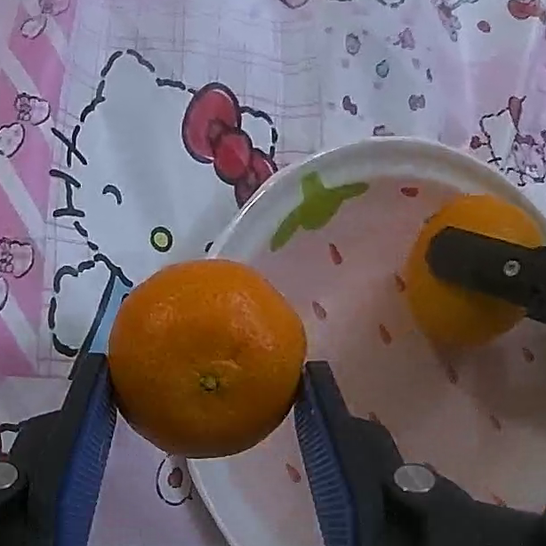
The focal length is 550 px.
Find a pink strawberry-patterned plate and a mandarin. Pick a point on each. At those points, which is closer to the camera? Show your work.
Pink strawberry-patterned plate: at (503, 417), depth ≈ 21.7 cm
Mandarin: at (207, 349), depth ≈ 10.7 cm
Depths: 10.7 < 21.7
Closer: mandarin
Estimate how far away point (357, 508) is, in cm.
7.2
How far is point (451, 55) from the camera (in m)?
0.27
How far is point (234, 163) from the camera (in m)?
0.23
